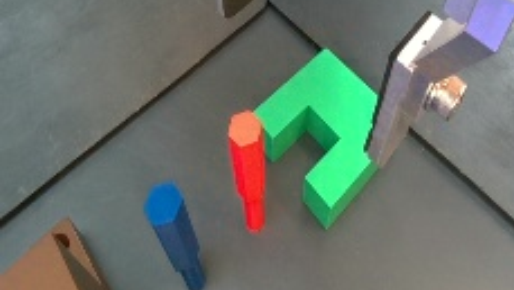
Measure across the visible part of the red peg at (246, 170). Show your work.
True size ~ 2.4 cm
Endpoints: (232, 172), (266, 169)
Apparent size = sqrt((266 - 232)**2 + (172 - 169)**2) = 34 px
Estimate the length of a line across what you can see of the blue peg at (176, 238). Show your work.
True size ~ 2.2 cm
Endpoints: (160, 244), (194, 232)
Apparent size = sqrt((194 - 160)**2 + (244 - 232)**2) = 36 px
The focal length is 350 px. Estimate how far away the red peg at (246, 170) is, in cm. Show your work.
Depth = focal length * true size / apparent size = 350 * 2.4 / 34 = 24.7 cm
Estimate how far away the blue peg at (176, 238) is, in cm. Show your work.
Depth = focal length * true size / apparent size = 350 * 2.2 / 36 = 21.4 cm
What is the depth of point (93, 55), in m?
0.329
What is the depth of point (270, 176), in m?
0.329
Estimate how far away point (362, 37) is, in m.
0.373
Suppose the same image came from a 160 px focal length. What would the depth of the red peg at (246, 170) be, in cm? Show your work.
Depth = focal length * true size / apparent size = 160 * 2.4 / 34 = 11.3 cm
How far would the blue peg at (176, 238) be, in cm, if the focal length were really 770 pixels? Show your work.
Depth = focal length * true size / apparent size = 770 * 2.2 / 36 = 47.1 cm
